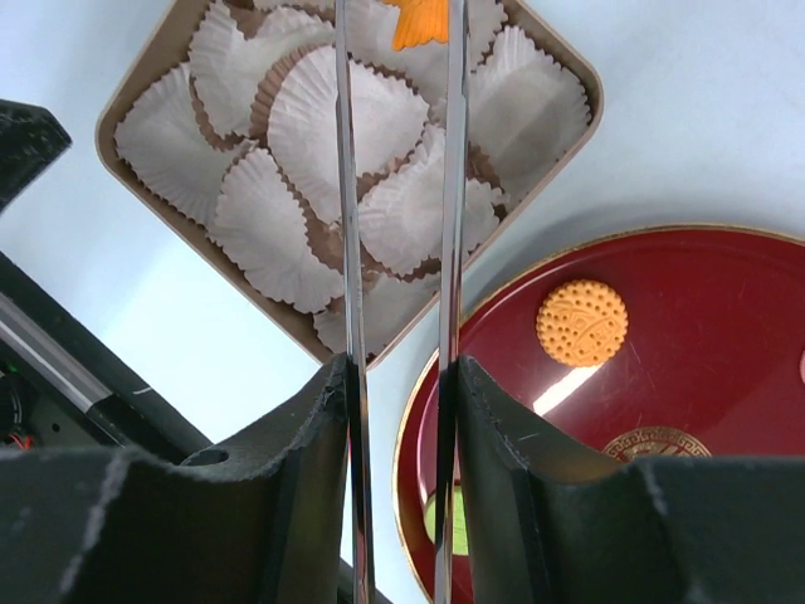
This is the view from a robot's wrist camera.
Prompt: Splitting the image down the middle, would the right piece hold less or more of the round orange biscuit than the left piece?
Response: more

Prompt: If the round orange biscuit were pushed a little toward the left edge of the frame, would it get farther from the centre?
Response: no

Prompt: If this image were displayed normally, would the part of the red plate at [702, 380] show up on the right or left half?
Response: right

